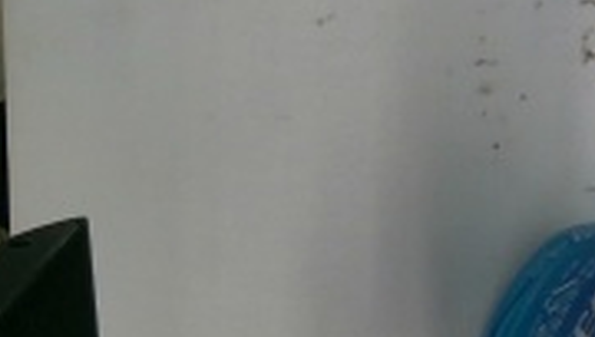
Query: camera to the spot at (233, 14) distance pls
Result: About 279 mm
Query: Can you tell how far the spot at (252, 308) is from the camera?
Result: About 273 mm
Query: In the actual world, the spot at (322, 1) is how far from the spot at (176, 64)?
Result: About 61 mm
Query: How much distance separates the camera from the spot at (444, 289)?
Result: About 276 mm
